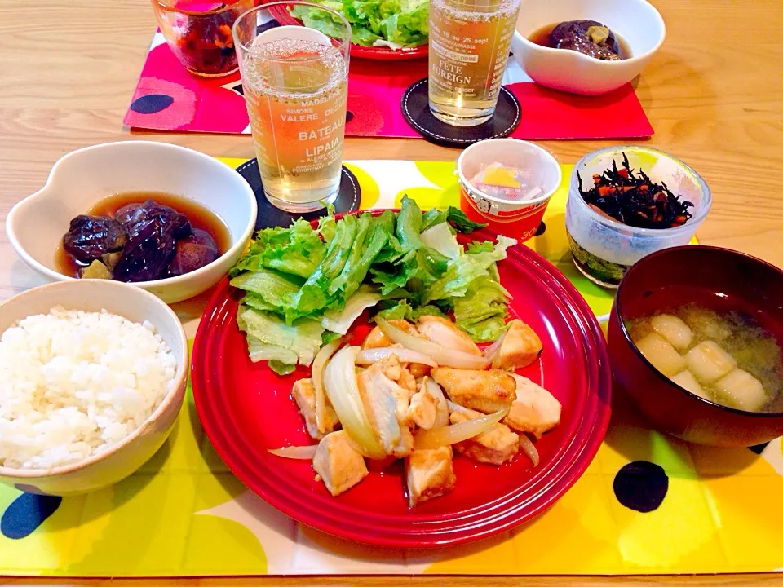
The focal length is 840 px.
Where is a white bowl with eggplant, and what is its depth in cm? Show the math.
Location: (135, 219)
Edges: (6, 222), (255, 217)
Span in pixels = √((255 - 6)² + (222 - 217)²) = 249 px
Real span ≈ 15.4 cm
Depth = focal length × real span / span in pixels = 840 × 15.4 / 249 = 52.0 cm
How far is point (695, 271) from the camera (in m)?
0.488
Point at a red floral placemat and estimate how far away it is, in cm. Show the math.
Location: (373, 101)
Edges: (136, 93), (646, 117)
Span in pixels = √((646 - 136)² + (117 - 93)²) = 511 px
Real span ≈ 40.2 cm
Depth = focal length × real span / span in pixels = 840 × 40.2 / 511 = 66.1 cm
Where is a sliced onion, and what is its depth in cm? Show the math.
Location: (432, 348)
Edges: (375, 321), (485, 368)
Span in pixels = √((485 - 375)² + (368 - 321)²) = 120 px
Real span ≈ 6.7 cm
Depth = focal length × real span / span in pixels = 840 × 6.7 / 120 = 46.9 cm
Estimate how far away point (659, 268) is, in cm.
48.2
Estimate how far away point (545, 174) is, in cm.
56.0
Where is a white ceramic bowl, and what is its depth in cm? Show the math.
Location: (133, 175)
Edges: (13, 207), (255, 202)
Span in pixels = √((255 - 13)² + (207 - 202)²) = 242 px
Real span ≈ 15.4 cm
Depth = focal length × real span / span in pixels = 840 × 15.4 / 242 = 53.5 cm
